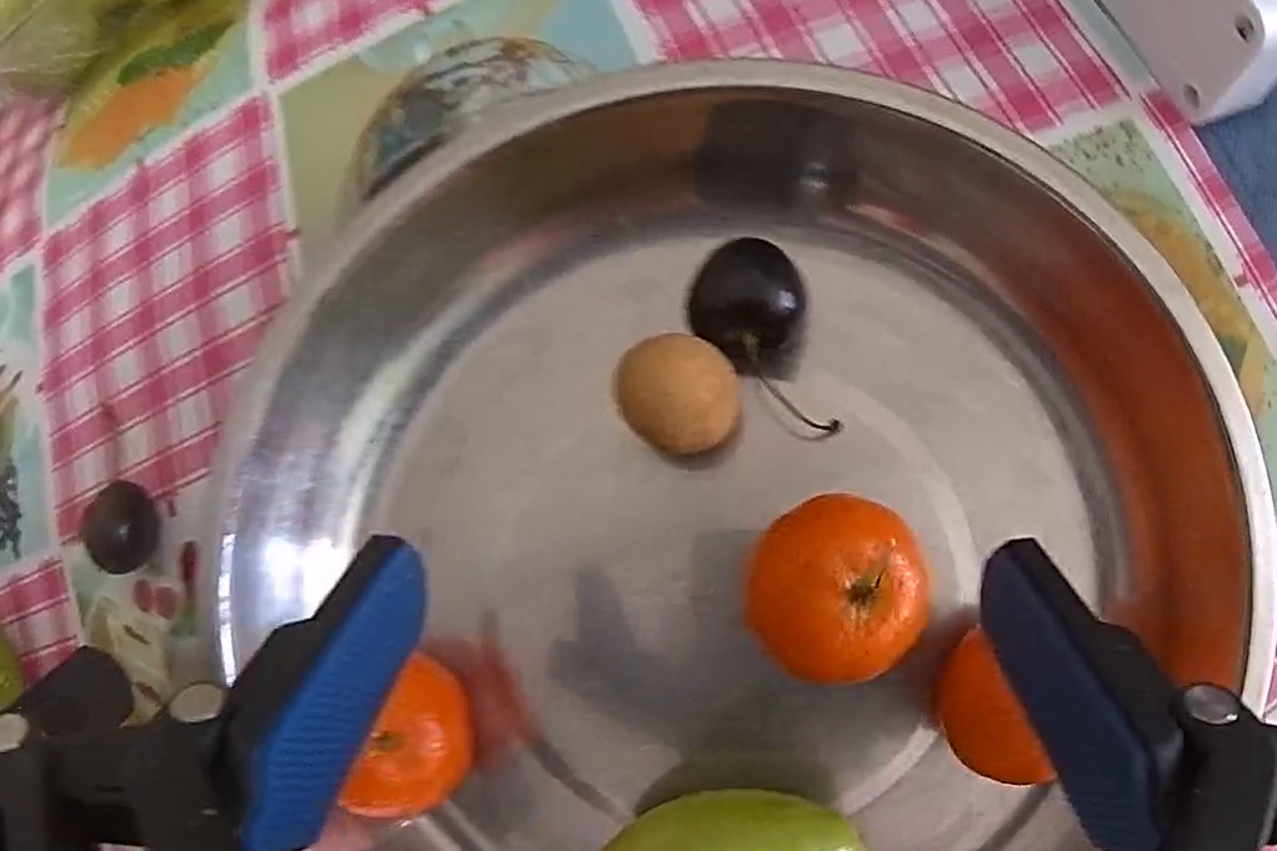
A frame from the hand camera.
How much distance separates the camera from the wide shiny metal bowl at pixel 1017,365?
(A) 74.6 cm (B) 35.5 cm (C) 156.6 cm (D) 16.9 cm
(D)
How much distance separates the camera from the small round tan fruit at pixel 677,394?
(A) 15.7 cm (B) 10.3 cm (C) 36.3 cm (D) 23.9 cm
(A)
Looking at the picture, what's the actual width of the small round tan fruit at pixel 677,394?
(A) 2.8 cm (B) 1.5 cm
(A)
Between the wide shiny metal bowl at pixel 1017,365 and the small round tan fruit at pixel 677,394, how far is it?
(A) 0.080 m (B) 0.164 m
(A)
